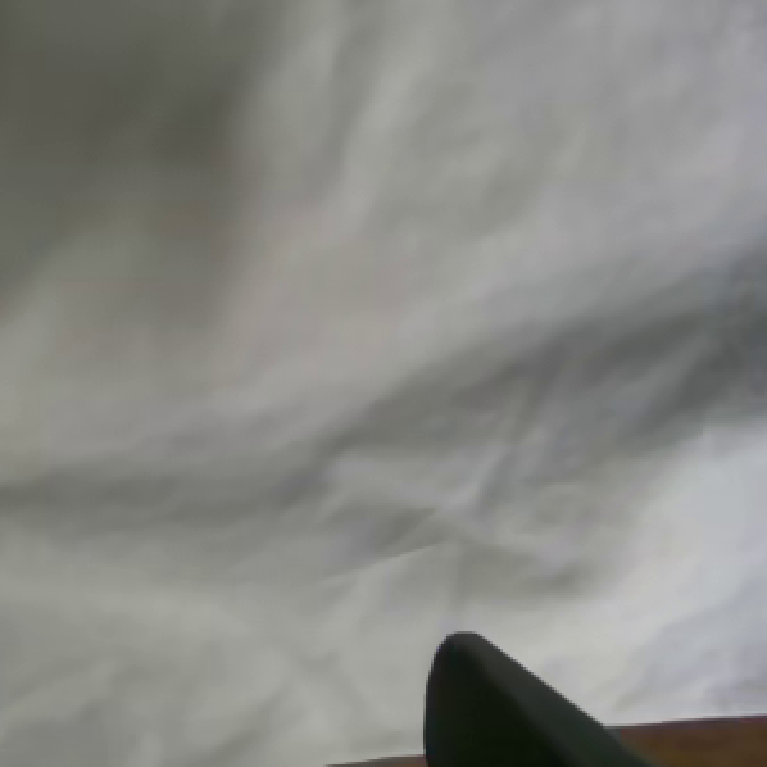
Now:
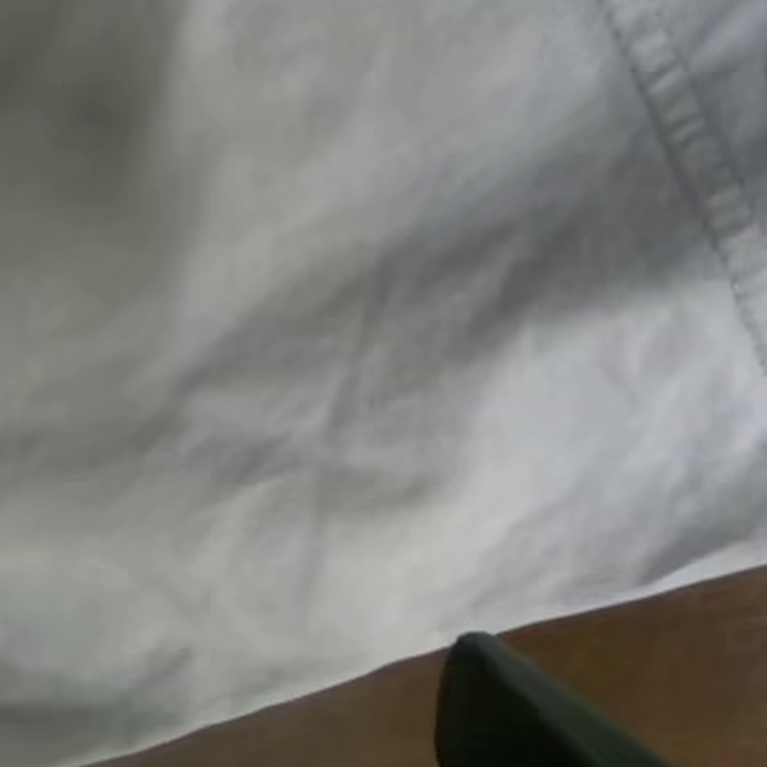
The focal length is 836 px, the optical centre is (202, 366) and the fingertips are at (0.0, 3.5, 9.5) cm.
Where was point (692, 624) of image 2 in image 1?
out of view
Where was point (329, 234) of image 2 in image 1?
[498, 311]
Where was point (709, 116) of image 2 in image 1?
out of view
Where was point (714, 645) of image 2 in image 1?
out of view
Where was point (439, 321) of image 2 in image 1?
[611, 409]
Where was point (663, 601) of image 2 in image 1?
out of view
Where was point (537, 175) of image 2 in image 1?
[732, 270]
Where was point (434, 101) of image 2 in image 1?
[625, 188]
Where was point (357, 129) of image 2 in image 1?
[539, 210]
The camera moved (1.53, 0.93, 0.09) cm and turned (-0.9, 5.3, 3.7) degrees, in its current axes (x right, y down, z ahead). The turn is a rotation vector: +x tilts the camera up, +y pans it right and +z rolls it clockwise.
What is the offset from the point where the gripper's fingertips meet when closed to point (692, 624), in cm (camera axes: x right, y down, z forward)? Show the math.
Match in image 1: out of view, so can't triangulate
Estimated depth ≈ 16.8 cm
Right of the camera ≈ 10.0 cm
Down from the camera ≈ 5.2 cm
From the fingertips = (right, down, depth) − fingertips = (10.0, 5.2, 16.8) − (0.0, 3.5, 9.5) = (10.0, 1.7, 7.3) cm
If I closed now, would that point be between the fingertips? no
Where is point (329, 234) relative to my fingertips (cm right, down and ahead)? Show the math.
Match in image 1: (498, 311)
Lens distortion: small
With the camera's turn undone = (498, 311) rotated by (0.9, -5.3, -3.7) degrees = (409, 283)
Disparity in x = 409 − 329 = 80 px
Pixels from centre = 409 − 202 = 207 px
Depth = (focal length × move right − pixels from centre × move ahead) / disparity = (836 × 1.53 − 207 × 0.09) / 80 = (1279.08 − 18.63) / 80 = 1260.45 / 80 = 15.8 cm
Right of the camera = (x − centre x) × depth / focal length = (329 − 202) × 15.8 / 836 = 2.4 cm
Down from the camera = (y − centre y) × depth / focal length = (234 − 366) × 15.8 / 836 = -2.5 cm
From the fingertips = (right, down, depth) − fingertips = (2.4, -2.5, 15.8) − (0.0, 3.5, 9.5) = (2.4, -6.0, 6.3) cm
If I closed now, would that point be between the fingertips? no
